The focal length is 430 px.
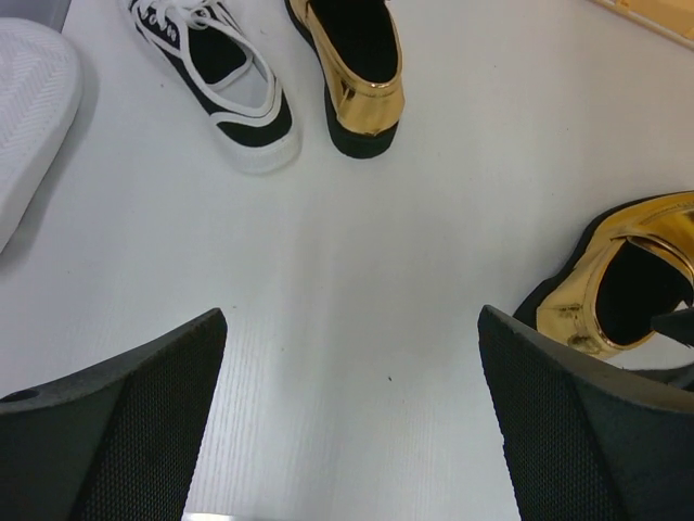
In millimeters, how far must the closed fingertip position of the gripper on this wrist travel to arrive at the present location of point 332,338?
263

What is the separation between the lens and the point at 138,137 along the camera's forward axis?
421 millimetres

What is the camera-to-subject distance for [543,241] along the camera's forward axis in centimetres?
45.8

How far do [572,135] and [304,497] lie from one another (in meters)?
0.481

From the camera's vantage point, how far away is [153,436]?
0.315 feet

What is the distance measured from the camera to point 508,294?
439 millimetres

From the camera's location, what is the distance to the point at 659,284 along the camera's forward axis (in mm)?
380

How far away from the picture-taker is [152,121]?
16.80 inches

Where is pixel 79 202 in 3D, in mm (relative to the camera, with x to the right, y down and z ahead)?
(-260, -57, 400)

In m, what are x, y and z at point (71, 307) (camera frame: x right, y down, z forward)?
(-0.255, 0.041, 0.379)

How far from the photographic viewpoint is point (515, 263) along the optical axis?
1.469ft

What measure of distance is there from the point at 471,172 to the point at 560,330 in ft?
0.625

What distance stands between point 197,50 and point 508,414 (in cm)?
40.2

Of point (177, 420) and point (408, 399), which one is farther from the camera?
point (408, 399)

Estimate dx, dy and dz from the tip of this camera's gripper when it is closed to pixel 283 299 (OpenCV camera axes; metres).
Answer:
(-0.065, 0.017, 0.258)

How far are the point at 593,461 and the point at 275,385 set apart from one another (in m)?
0.342

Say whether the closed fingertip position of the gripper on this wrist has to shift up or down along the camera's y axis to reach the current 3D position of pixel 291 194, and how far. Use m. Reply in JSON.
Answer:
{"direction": "up", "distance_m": 0.087}

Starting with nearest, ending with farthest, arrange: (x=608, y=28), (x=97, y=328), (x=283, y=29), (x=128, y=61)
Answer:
1. (x=97, y=328)
2. (x=128, y=61)
3. (x=283, y=29)
4. (x=608, y=28)

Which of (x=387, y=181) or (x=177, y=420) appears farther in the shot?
(x=387, y=181)

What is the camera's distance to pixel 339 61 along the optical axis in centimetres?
36.9

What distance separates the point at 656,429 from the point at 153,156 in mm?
452

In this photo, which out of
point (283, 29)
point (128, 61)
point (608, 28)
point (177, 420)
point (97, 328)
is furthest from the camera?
point (608, 28)

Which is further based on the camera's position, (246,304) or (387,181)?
(387,181)

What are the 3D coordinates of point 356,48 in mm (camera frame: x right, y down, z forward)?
(3, -193, 380)

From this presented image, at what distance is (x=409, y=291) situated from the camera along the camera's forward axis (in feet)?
1.396

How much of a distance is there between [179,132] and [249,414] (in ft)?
0.934

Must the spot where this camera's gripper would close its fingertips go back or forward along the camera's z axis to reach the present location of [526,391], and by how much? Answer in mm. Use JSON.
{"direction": "back", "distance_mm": 43}
